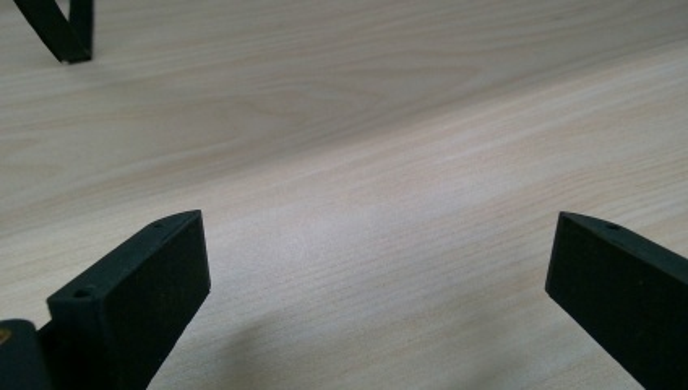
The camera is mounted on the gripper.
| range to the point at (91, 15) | 30.5cm |
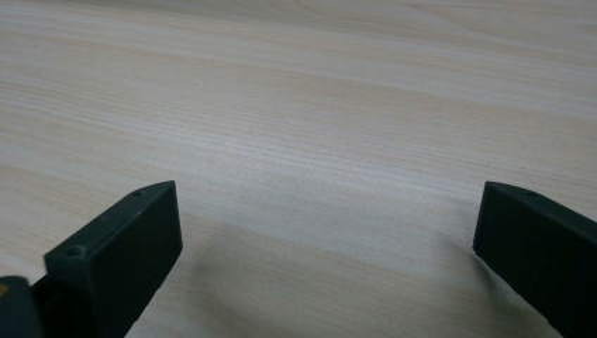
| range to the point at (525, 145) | 12.7cm |
